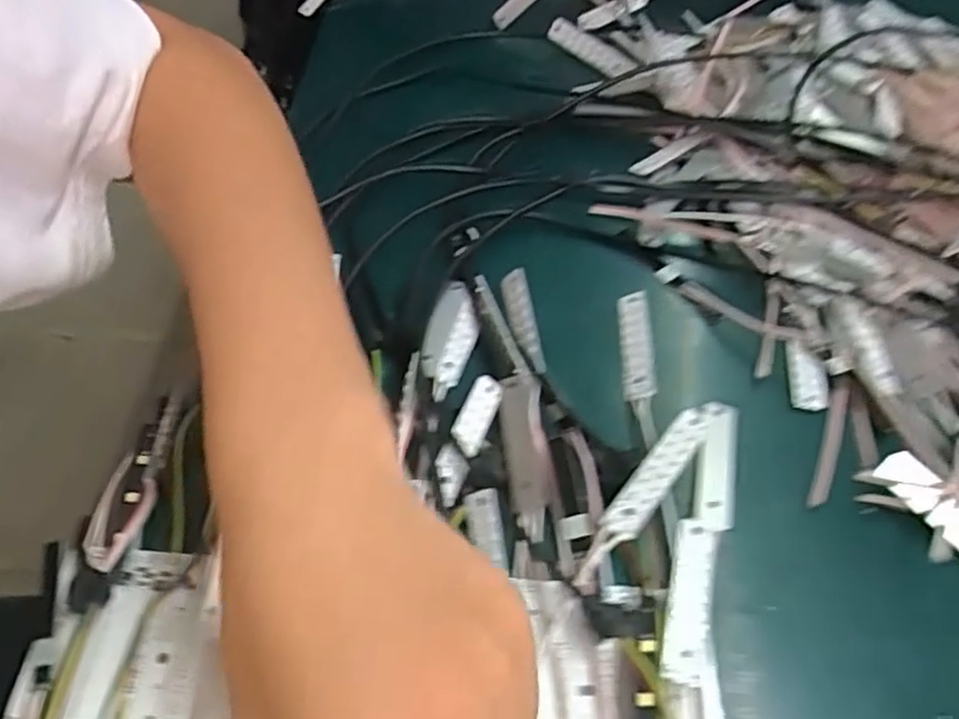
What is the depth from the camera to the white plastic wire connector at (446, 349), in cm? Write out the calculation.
Edges: (471, 296), (431, 392)
Actual size parallel to the image plane ≈ 4.7 cm
Size in pixels = √((471 − 431)² + (392 − 296)²) = 104 px
Focal length ≈ 730 px
Depth = focal length × actual size / size in pixels = 730 × 4.7 / 104 = 33.0 cm
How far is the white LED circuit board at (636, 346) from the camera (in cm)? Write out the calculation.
Edges: (632, 292), (640, 401)
Actual size parallel to the image plane ≈ 4.9 cm
Size in pixels = √((640 − 632)² + (401 − 292)²) = 109 px
Depth = focal length × actual size / size in pixels = 730 × 4.9 / 109 = 32.8 cm
